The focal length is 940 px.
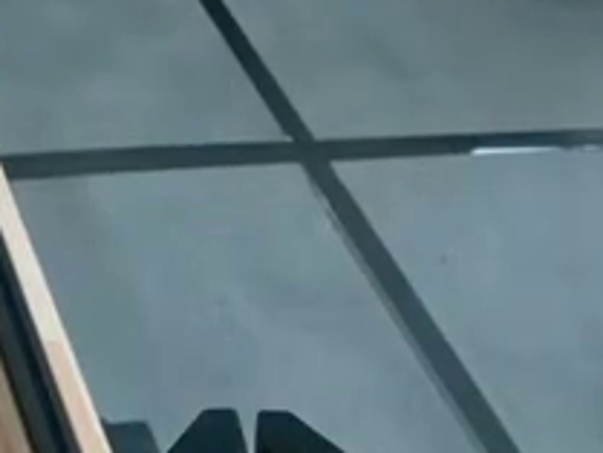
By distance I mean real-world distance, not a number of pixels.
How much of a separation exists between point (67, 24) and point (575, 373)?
4.572 ft

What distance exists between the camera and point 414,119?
2493 mm

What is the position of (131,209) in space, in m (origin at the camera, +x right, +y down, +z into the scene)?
(-0.345, -0.034, 1.875)

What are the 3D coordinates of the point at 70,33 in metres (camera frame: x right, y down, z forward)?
(-0.549, -0.457, 2.212)

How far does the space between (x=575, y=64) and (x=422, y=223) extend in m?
1.109

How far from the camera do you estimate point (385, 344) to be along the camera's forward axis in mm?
1879

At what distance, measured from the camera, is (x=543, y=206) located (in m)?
2.433

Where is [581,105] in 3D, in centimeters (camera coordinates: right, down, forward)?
(79.4, -34.3, 286.3)

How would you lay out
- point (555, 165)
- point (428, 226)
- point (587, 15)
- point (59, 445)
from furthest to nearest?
point (587, 15), point (555, 165), point (428, 226), point (59, 445)

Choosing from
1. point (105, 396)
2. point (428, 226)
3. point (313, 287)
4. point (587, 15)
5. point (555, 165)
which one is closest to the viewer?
point (105, 396)

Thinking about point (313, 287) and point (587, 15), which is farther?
point (587, 15)

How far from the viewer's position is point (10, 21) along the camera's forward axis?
2.164m

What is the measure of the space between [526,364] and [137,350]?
0.834 metres

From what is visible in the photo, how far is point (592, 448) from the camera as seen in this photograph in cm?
189.9

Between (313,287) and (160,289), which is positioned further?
(313,287)

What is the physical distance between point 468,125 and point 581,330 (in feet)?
2.197

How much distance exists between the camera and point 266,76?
7.813 ft

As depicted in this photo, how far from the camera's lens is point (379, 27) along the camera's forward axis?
275.3 cm

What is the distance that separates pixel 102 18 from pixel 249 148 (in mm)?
519

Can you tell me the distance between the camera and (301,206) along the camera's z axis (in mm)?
2082

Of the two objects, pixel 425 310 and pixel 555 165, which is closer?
pixel 425 310

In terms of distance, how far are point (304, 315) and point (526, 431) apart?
48.3cm

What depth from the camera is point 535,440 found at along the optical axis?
185.7 cm
